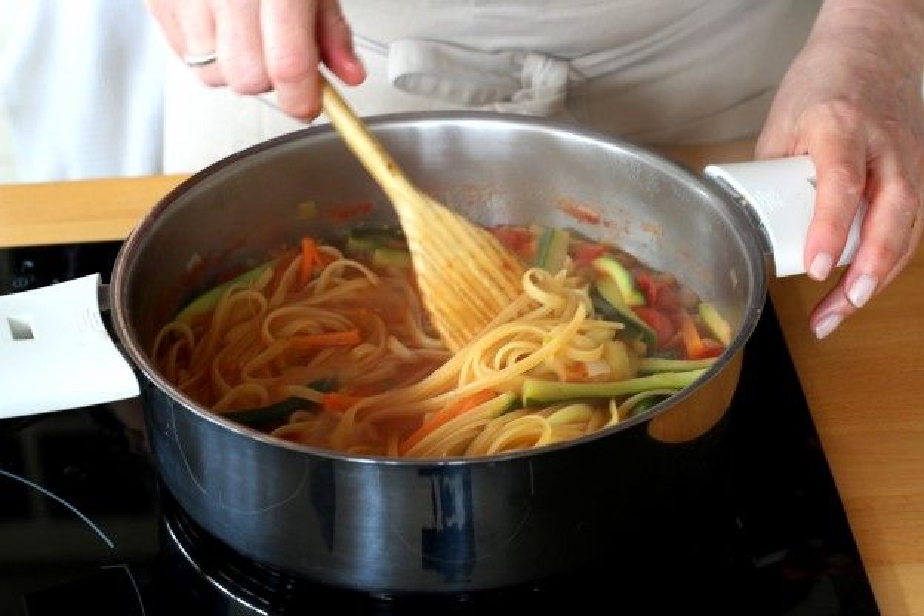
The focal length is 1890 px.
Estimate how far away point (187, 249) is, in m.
0.842
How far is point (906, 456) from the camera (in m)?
0.791
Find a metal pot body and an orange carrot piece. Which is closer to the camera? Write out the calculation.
Metal pot body: at (453, 492), depth: about 67.3 cm
Orange carrot piece: at (444, 418), depth: about 79.6 cm
Comparison: 67.3 < 79.6
Closer: metal pot body
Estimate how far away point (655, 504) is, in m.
0.717
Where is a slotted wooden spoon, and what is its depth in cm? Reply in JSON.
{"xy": [437, 240], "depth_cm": 84.1}
